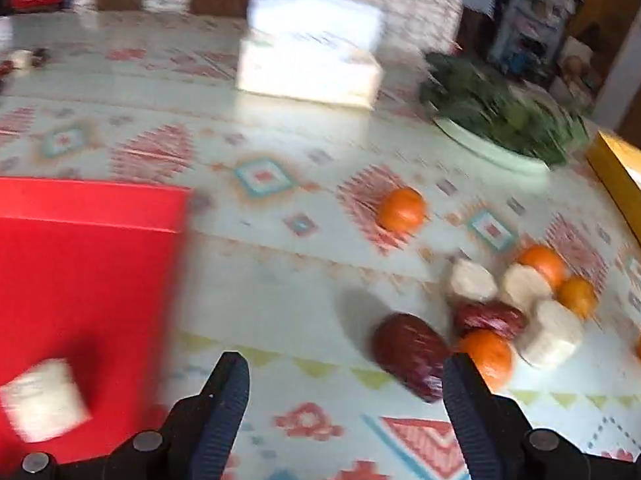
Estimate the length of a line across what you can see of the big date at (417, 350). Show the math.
Actual size ≈ 3.0 cm
Endpoints: (395, 378), (434, 330)
Apparent size = sqrt((434 - 395)^2 + (378 - 330)^2) = 62 px
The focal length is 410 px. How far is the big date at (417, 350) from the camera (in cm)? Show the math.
Depth = focal length * actual size / apparent size = 410 * 3.0 / 62 = 19.8 cm
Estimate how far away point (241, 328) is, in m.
0.203
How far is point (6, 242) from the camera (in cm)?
19.1
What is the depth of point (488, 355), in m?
0.193
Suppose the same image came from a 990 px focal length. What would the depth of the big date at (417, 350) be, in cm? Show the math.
Depth = focal length * actual size / apparent size = 990 * 3.0 / 62 = 47.9 cm
